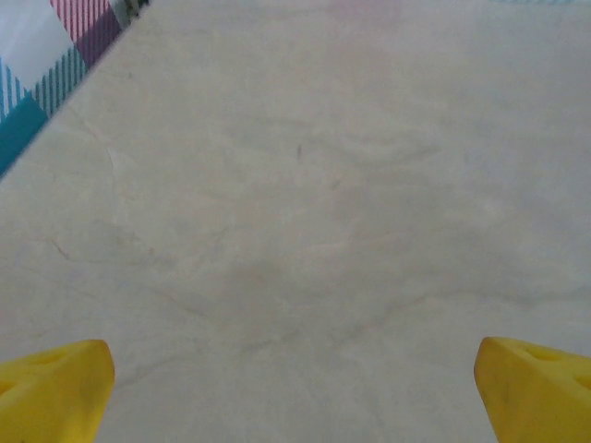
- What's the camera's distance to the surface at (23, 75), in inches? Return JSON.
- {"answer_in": 14}
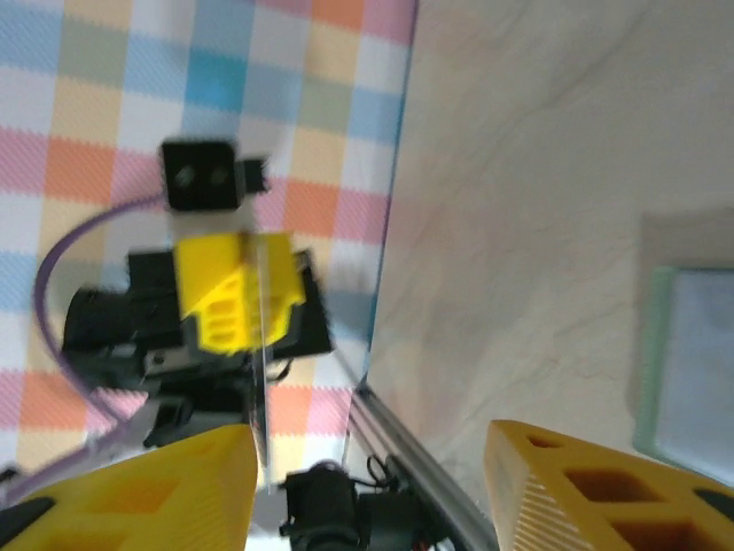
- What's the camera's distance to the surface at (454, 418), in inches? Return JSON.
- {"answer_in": 18}
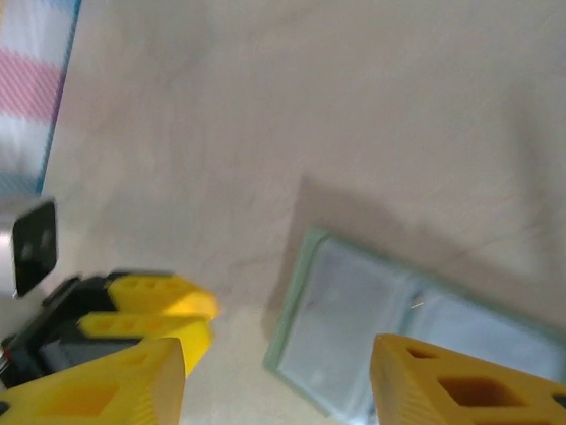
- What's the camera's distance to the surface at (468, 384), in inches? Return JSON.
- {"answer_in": 3}
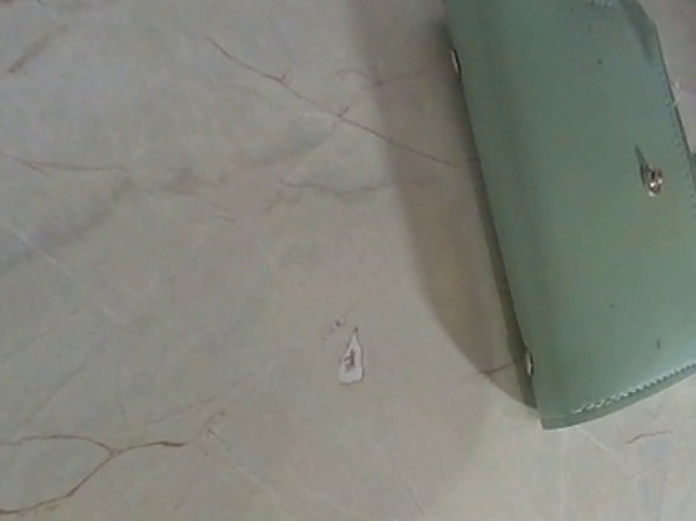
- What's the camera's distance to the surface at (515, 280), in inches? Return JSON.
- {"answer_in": 6}
